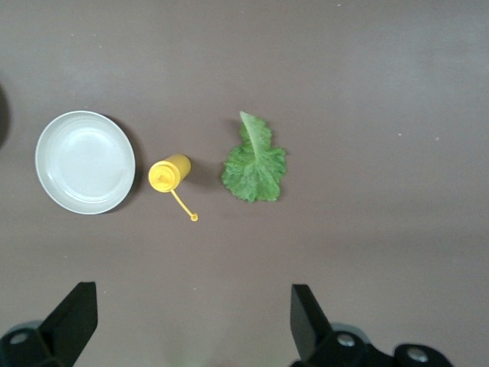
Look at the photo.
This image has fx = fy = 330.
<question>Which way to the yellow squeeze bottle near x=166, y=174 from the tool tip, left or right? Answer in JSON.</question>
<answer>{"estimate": "left"}</answer>
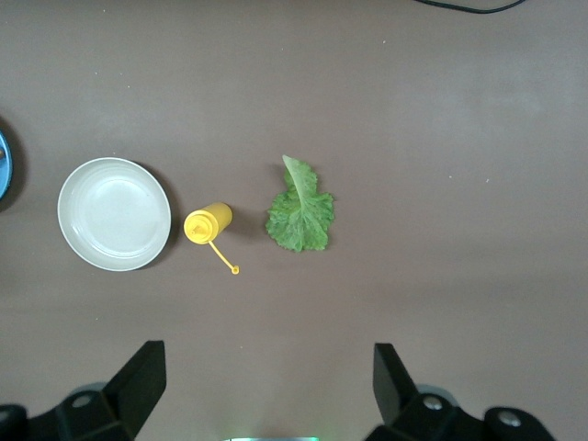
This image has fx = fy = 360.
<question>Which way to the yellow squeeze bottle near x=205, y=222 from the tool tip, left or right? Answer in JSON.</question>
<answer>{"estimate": "left"}</answer>
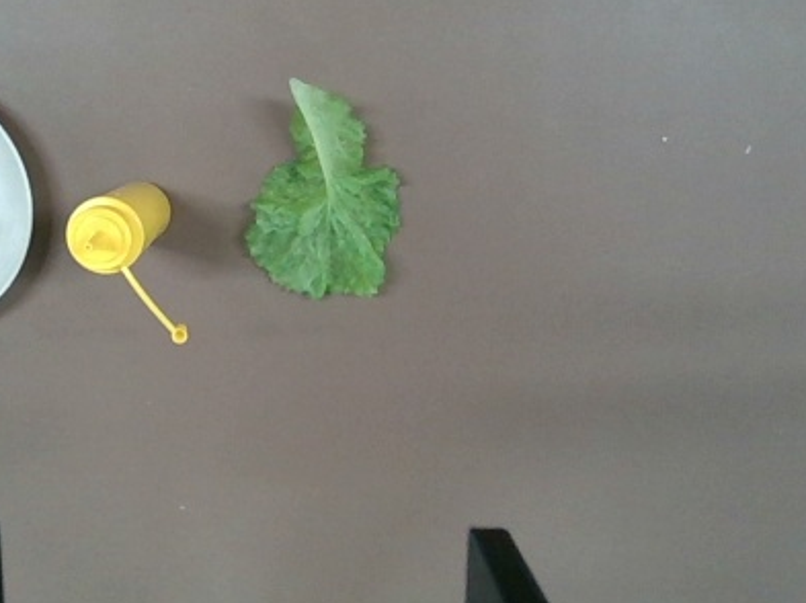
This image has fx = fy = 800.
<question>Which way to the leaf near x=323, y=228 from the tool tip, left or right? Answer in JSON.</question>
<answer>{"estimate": "right"}</answer>
